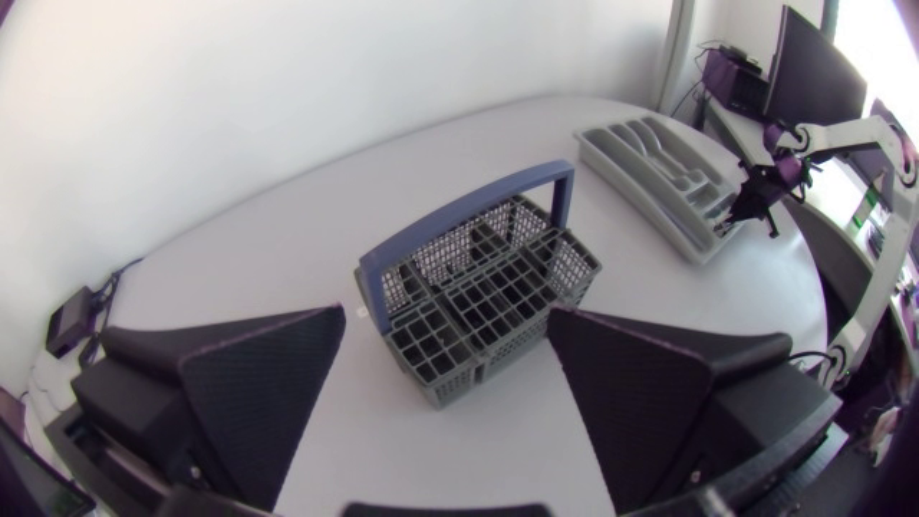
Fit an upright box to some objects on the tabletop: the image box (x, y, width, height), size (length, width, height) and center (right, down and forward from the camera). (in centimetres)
- gray dishwasher cutlery basket: [356, 161, 244, 247]; [40.1, 16.8, 21.5]; [8.1, -2.4, 36.4] cm

